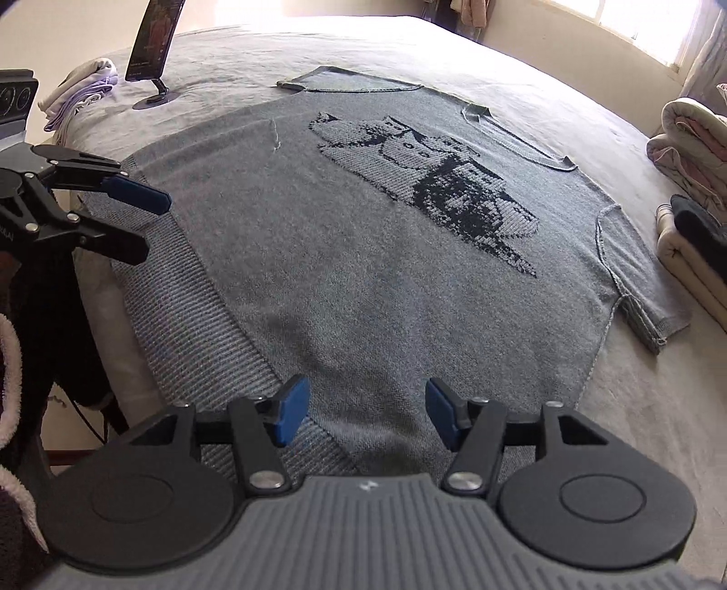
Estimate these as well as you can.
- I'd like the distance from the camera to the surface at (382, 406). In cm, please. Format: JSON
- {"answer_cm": 16.6}
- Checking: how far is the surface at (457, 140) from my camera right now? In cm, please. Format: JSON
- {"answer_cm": 36.9}
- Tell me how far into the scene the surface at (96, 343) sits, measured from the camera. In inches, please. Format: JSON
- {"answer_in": 6.5}
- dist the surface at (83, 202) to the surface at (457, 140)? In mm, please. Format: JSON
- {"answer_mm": 420}
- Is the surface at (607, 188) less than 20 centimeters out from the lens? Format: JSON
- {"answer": false}
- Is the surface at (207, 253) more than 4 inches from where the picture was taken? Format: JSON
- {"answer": true}
